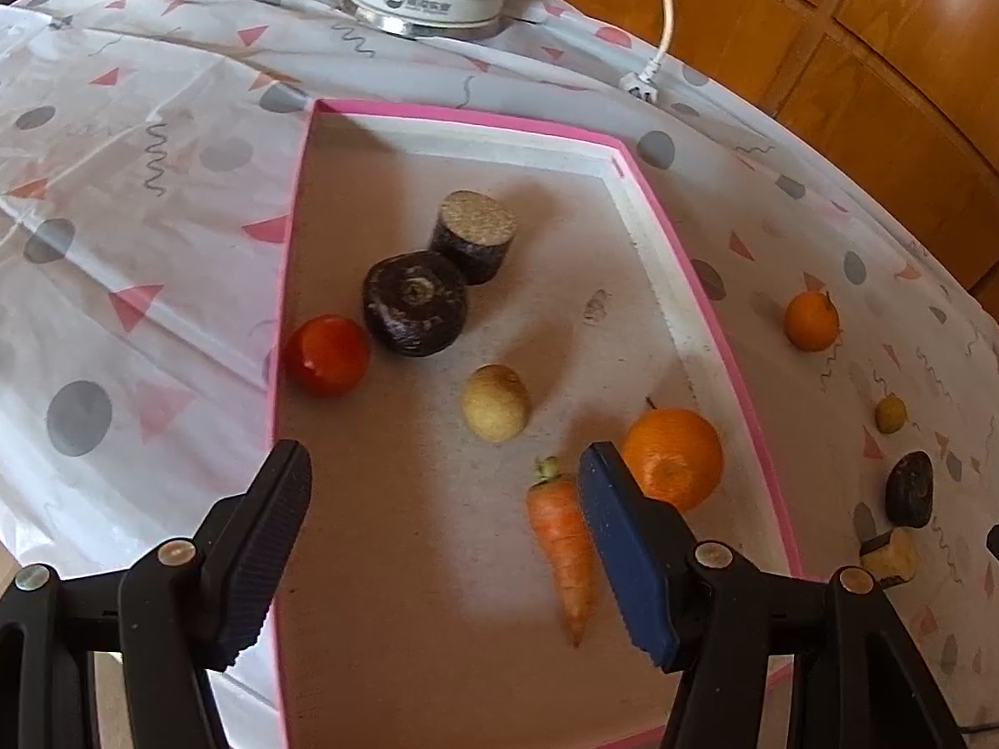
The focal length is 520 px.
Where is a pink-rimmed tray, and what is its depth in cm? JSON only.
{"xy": [617, 314], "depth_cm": 24.5}
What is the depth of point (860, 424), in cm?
25.5
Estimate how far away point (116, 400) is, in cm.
16.7
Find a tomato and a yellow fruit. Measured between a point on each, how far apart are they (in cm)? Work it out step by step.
Tomato: pixel (328, 354), depth ≈ 17.2 cm
Yellow fruit: pixel (496, 401), depth ≈ 17.7 cm
Gap in the image plane ≈ 5.9 cm
Depth gap = 17.7 - 17.2 = 0.5 cm
Total distance = sqrt(gap in the image plane^2 + depth gap^2) = sqrt(5.9^2 + 0.5^2) = 5.9 cm
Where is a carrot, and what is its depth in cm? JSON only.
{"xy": [562, 540], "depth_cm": 15.8}
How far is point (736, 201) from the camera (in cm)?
34.8
